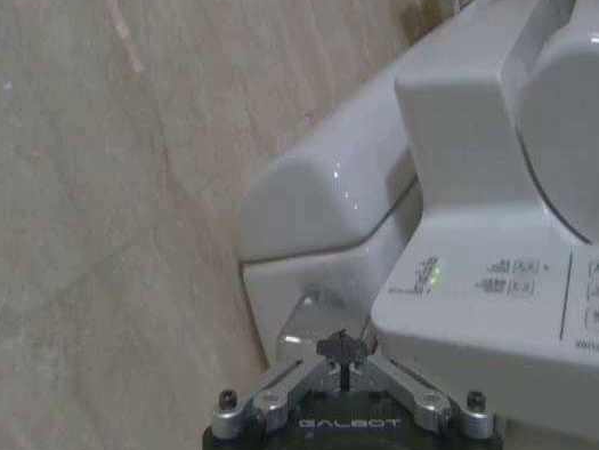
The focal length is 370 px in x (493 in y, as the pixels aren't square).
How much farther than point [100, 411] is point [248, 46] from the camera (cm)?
14.7
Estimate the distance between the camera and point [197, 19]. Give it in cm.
36.9
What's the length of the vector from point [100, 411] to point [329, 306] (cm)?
17.3
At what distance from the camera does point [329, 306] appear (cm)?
30.4
